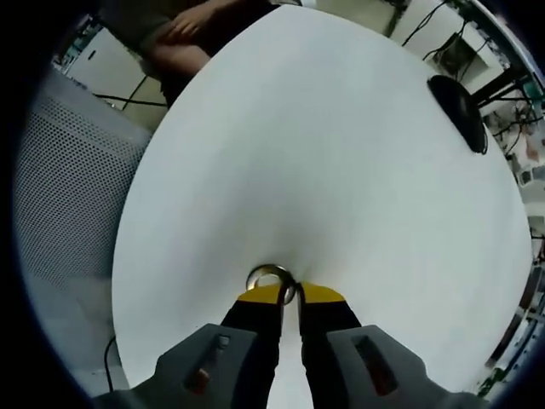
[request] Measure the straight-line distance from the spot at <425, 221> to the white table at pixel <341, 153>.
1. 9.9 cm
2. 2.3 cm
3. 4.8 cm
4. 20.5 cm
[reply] 1
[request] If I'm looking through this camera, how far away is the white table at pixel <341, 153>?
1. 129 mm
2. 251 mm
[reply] 1
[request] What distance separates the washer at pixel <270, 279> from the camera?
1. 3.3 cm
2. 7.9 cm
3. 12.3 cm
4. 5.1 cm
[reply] 3
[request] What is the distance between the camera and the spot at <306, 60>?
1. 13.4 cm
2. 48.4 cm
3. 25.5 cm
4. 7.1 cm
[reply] 1
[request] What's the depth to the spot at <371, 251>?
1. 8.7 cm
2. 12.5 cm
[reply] 2
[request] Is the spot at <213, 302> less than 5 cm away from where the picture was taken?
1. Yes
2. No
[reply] 2
